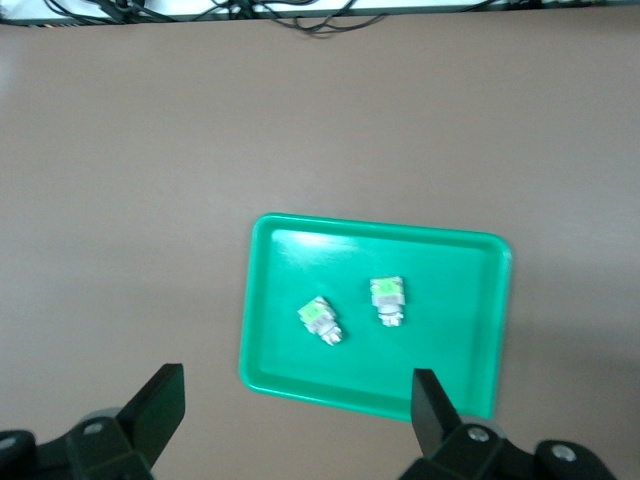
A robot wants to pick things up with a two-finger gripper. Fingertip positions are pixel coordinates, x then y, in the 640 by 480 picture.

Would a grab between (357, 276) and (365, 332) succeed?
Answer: No

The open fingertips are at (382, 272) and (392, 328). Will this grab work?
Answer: Yes

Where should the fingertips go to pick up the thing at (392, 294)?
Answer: [[367, 302], [411, 298]]

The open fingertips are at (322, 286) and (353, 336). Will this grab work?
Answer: No

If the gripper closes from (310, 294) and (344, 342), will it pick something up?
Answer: Yes

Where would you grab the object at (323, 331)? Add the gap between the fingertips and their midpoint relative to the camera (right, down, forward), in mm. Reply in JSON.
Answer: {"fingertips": [[303, 338], [344, 297]], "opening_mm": 83, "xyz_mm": [1, 103, 538]}

